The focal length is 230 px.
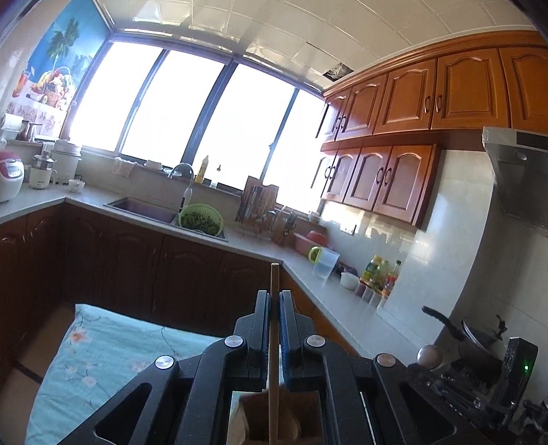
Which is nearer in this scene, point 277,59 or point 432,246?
point 432,246

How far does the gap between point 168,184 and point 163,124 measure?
65.0cm

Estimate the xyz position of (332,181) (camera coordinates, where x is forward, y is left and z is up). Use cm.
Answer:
(172.5, -45.7, 32.6)

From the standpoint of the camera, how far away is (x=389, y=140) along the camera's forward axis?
1164 mm

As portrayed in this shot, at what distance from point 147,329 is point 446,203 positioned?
1.171 m

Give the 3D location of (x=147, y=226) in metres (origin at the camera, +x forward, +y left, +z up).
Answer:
(1.014, 0.629, -0.010)

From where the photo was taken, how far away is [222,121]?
6.473 ft

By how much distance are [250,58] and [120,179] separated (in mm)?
1649

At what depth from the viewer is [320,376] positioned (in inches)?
2.53

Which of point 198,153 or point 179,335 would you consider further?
point 198,153

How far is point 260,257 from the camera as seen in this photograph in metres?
1.184

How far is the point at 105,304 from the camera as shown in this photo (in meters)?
0.974

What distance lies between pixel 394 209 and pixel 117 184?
194.3 cm

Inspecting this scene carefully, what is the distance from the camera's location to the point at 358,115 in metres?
1.449

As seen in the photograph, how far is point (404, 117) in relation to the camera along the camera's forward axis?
0.992 metres

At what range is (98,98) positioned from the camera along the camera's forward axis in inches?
55.69

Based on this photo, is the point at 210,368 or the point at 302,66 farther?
the point at 302,66

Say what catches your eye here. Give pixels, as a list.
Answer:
- wooden utensil holder [260,429]
- thin wooden chopstick [273,355]
